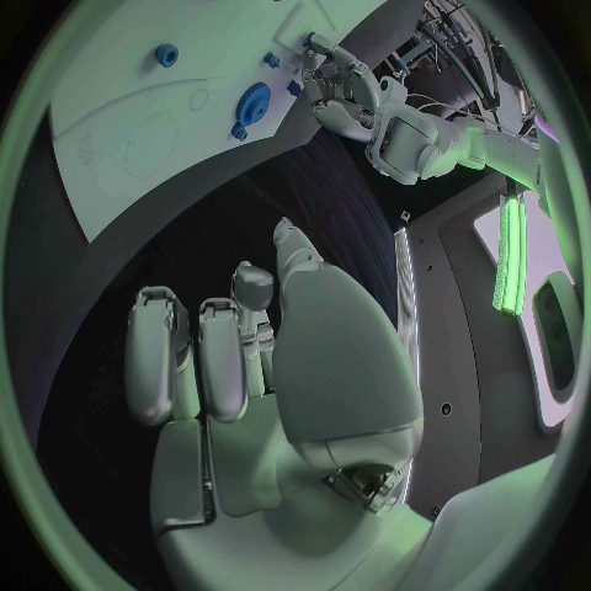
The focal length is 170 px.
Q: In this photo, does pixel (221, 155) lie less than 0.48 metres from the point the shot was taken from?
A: yep
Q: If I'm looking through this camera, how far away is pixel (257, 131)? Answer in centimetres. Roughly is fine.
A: Pixel (257, 131) sits about 27 centimetres away.
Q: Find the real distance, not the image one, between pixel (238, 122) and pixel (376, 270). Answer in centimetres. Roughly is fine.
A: 187 centimetres
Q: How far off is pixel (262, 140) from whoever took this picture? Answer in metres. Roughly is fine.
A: Pixel (262, 140) sits about 0.33 metres away.
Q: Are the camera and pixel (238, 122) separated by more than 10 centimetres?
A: yep
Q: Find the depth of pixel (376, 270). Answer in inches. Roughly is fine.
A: 69 inches or so.
